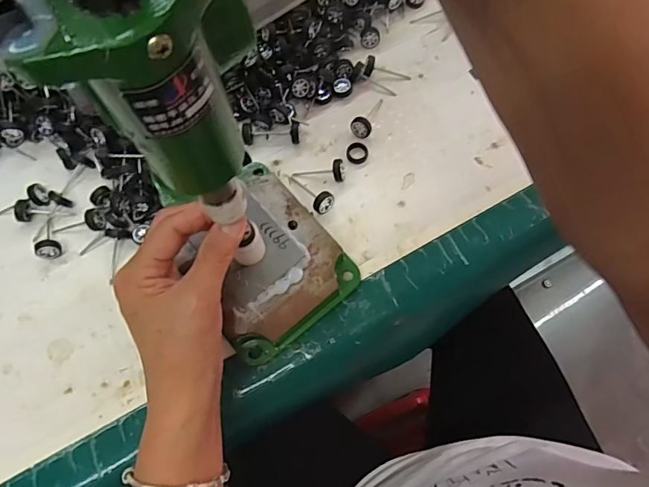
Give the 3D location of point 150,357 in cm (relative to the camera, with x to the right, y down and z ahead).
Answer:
(-10.4, 6.8, 28.1)

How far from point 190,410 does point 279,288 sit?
11.3 cm

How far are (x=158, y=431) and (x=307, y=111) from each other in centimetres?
30.7

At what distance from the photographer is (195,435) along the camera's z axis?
0.920 feet

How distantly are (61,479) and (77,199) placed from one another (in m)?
0.23

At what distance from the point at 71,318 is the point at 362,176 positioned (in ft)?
0.91

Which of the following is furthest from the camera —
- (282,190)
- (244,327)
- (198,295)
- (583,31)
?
(282,190)

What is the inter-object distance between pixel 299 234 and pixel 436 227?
0.12 meters

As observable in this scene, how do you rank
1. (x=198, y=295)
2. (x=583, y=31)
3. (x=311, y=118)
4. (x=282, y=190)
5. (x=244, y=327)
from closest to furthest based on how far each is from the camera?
(x=583, y=31) → (x=198, y=295) → (x=244, y=327) → (x=282, y=190) → (x=311, y=118)

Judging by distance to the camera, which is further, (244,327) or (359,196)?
(359,196)

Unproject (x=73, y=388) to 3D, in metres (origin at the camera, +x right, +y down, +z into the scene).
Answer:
(-0.198, 0.114, 0.370)

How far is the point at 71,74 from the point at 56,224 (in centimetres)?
32.5

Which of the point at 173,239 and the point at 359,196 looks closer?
the point at 173,239

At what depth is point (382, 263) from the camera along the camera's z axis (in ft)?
1.31

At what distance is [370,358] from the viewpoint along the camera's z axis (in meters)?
0.41

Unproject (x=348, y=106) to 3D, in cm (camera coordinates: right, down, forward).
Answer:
(2.3, -13.2, 45.6)

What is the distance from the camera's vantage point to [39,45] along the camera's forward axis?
5.35 inches

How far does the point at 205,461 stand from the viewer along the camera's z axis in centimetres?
29.0

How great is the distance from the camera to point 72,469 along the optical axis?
0.35 m

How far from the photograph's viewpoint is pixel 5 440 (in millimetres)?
359

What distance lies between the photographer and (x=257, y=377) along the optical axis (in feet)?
1.22

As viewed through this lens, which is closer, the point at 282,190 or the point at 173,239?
the point at 173,239

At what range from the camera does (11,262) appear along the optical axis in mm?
411
